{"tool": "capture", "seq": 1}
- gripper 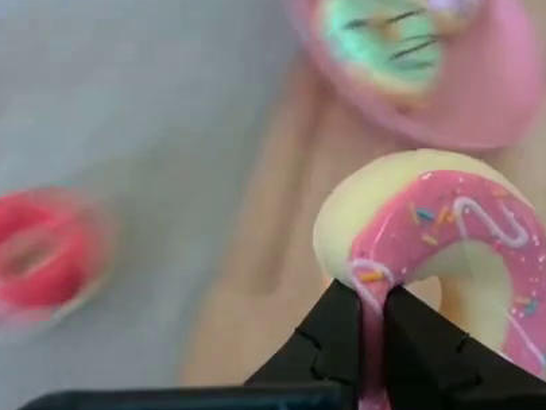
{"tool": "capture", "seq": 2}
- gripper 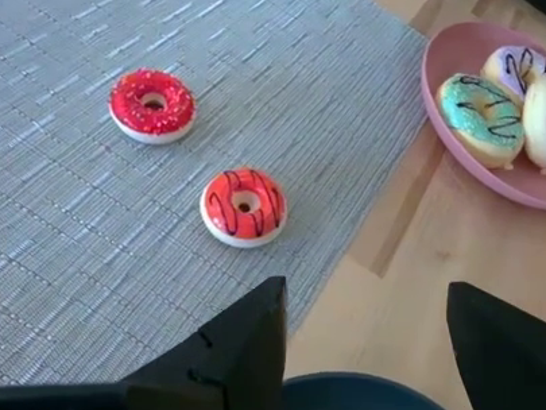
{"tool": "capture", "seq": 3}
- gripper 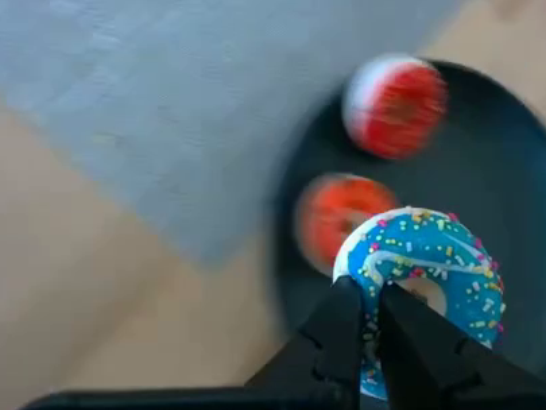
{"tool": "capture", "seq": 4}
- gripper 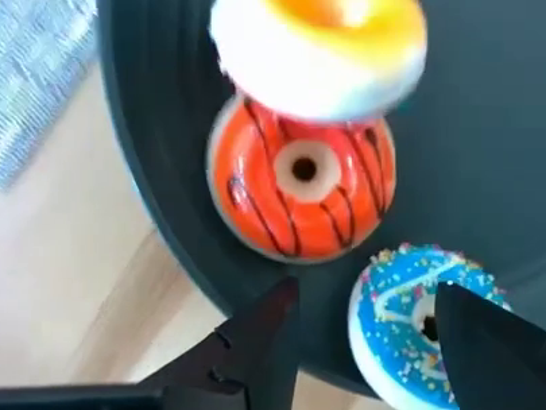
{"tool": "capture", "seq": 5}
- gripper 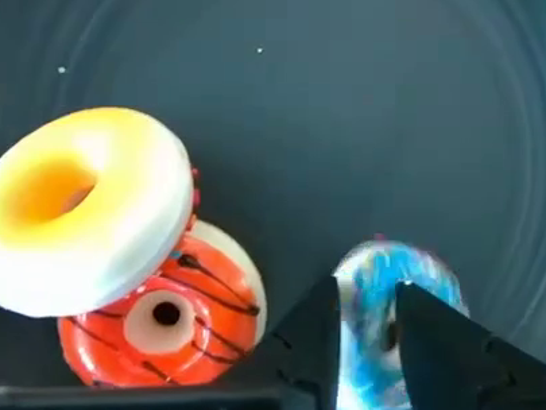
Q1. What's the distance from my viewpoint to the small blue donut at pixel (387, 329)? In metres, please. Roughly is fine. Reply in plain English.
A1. I'd say 0.10 m.

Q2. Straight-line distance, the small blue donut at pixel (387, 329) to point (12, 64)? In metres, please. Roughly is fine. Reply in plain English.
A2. About 0.13 m.

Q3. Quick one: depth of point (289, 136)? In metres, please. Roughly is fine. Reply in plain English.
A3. Close to 0.16 m.

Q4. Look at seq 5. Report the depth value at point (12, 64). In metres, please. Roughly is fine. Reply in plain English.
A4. Around 0.14 m.

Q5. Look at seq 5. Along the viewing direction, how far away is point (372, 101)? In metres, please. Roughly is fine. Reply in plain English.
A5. The depth is 0.16 m.

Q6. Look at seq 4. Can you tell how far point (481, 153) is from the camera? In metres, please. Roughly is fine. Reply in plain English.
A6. About 0.16 m from the camera.

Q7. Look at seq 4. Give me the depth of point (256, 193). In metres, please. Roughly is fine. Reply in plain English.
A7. It's roughly 0.13 m from the lens.

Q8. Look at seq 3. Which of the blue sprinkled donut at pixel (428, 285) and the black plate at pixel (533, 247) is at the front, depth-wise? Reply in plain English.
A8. Looks like the blue sprinkled donut.

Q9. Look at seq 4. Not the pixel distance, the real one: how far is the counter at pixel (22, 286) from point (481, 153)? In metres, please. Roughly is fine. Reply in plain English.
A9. Just about 0.17 m.

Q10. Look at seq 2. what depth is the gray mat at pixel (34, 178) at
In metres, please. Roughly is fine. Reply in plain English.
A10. The gray mat at pixel (34, 178) sits about 0.27 m away.

